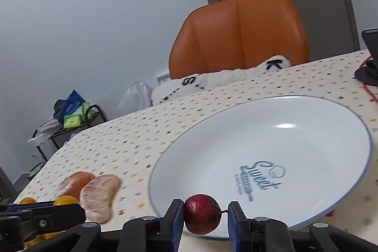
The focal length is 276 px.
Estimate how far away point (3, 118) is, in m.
2.122
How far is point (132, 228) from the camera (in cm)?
9.0
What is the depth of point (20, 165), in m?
2.400
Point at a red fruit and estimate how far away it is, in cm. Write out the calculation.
Position in the image: (201, 218)
Opposite edges: (202, 194), (204, 235)
Apparent size = √((204 - 202)² + (235 - 194)²) = 41 px
Real size ≈ 2.1 cm
Distance = focal length × real size / apparent size = 276 × 2.1 / 41 = 14.1 cm
